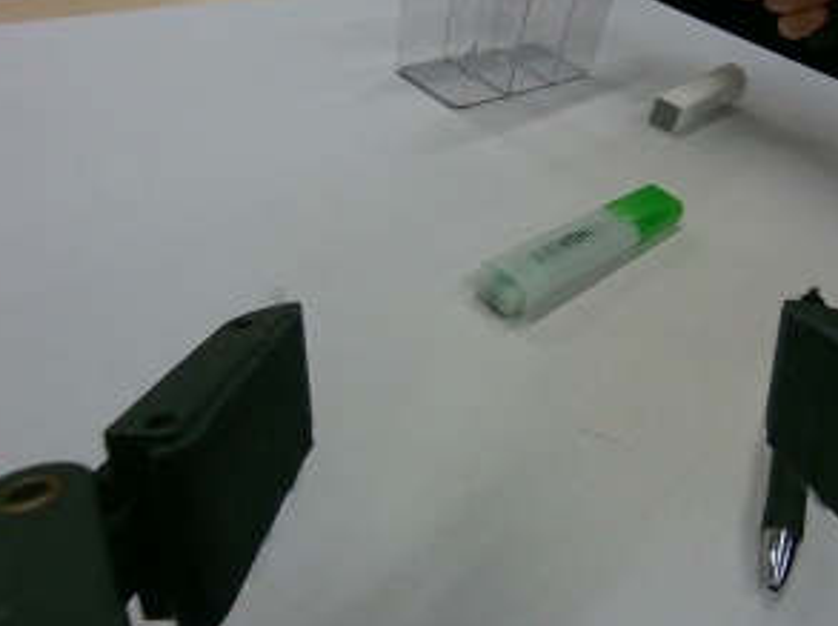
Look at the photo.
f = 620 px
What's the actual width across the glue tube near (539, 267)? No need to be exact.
0.02 meters
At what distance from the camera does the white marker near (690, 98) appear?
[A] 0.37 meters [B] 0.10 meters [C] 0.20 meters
[A]
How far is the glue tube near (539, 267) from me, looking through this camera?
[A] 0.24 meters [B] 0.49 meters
[A]
